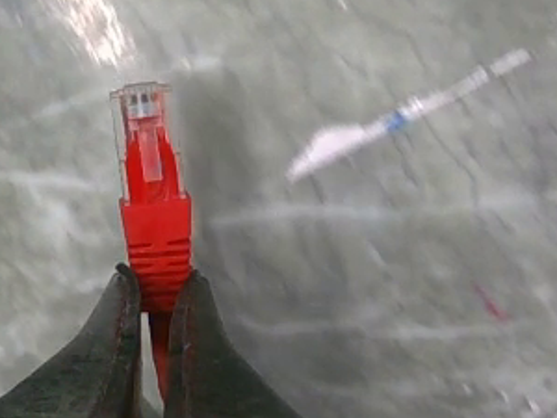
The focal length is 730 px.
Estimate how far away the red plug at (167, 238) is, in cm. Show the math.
Physical span ≈ 1.2 cm
Edge pixels: (127, 242), (190, 237)
Span in pixels = sqrt((190 - 127)^2 + (242 - 237)^2) = 63 px
Distance from the camera = focal length * physical span / span in pixels = 730 * 1.2 / 63 = 13.9 cm
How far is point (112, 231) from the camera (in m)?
0.175
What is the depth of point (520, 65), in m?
0.153
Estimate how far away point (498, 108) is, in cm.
15.6
